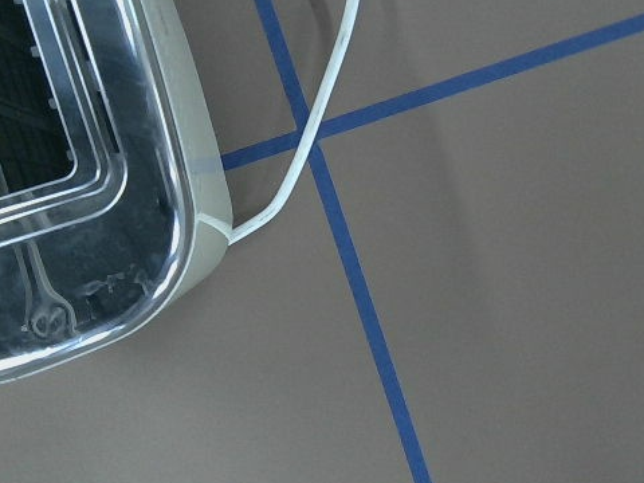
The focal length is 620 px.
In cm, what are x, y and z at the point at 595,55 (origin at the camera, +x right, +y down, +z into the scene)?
(16.5, -11.3, 38.3)

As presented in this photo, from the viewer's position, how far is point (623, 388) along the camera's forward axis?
1.292 feet

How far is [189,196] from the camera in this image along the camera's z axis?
20.3 centimetres

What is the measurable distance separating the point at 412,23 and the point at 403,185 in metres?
0.098

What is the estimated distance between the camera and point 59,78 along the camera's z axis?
0.196 m

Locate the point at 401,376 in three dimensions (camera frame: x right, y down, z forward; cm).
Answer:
(4.9, 8.3, 38.7)

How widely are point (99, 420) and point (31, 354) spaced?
19.8 centimetres

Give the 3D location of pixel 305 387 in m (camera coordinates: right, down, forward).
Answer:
(-0.010, 0.089, 0.384)

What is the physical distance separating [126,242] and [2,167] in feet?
0.234

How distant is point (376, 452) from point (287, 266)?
127mm

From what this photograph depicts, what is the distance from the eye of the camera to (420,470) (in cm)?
39.0

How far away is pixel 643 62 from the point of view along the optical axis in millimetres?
385

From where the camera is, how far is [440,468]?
1.282 feet

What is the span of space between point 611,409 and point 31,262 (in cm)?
34.9

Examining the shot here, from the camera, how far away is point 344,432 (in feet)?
1.269

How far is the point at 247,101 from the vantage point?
14.80 inches

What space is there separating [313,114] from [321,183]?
0.136 feet

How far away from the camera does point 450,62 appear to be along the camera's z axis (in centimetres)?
38.0
